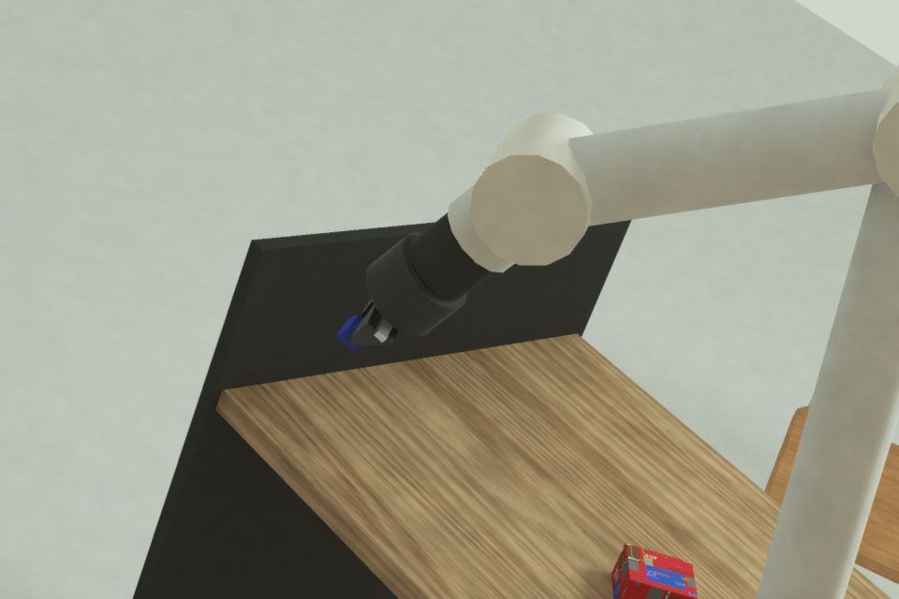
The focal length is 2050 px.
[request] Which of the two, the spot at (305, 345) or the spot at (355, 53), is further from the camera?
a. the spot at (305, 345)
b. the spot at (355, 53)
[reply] b.
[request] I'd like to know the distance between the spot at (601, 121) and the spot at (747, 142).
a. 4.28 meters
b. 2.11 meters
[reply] a.
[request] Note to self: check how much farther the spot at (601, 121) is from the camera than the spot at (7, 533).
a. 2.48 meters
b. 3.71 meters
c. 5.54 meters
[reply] a.
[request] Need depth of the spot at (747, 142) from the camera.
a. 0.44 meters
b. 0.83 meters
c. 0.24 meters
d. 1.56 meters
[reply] d.
